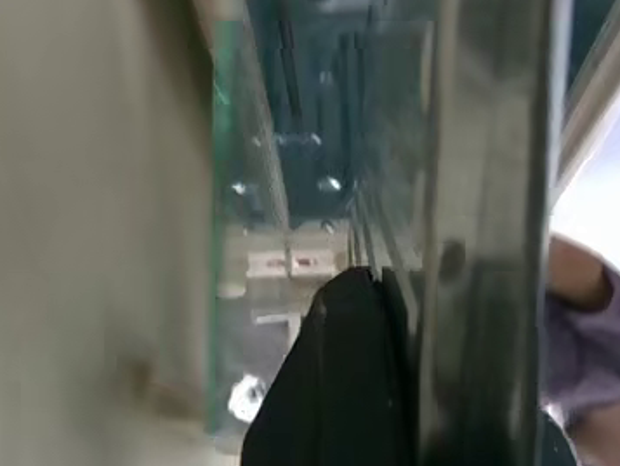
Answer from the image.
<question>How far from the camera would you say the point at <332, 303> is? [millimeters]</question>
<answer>The point at <332, 303> sits 77 mm from the camera.</answer>
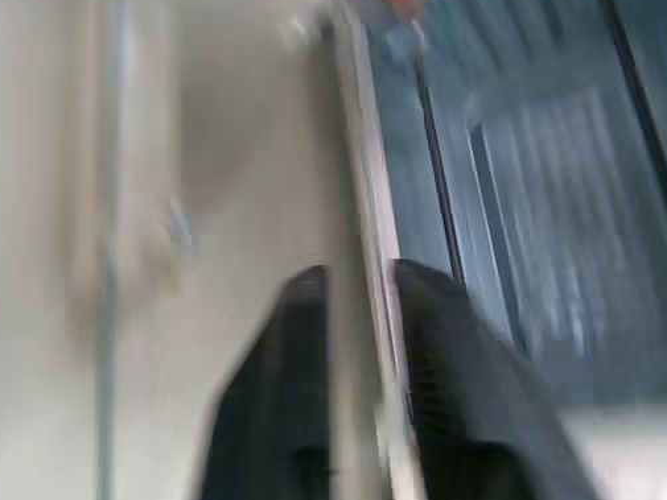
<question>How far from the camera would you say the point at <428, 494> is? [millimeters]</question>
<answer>The point at <428, 494> sits 71 mm from the camera.</answer>
